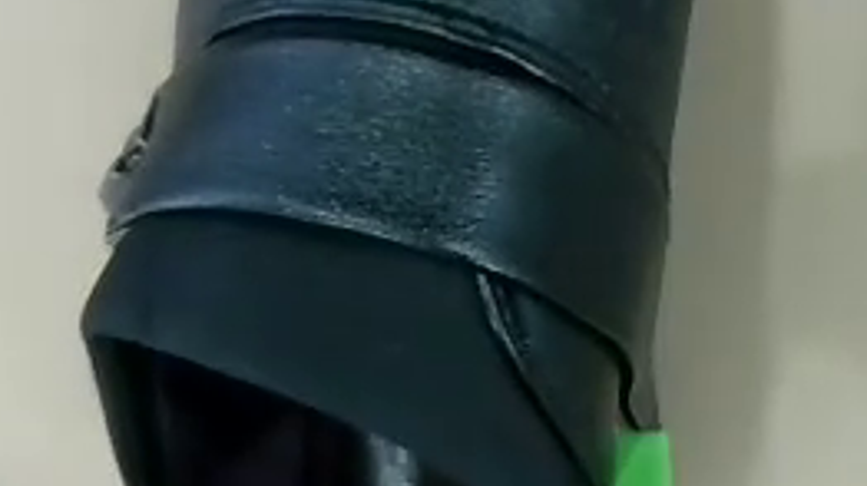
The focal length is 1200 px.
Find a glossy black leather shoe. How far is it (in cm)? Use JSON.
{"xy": [372, 312], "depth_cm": 11.7}
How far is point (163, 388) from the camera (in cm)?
13.6
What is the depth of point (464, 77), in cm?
12.6
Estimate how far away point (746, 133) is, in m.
0.212
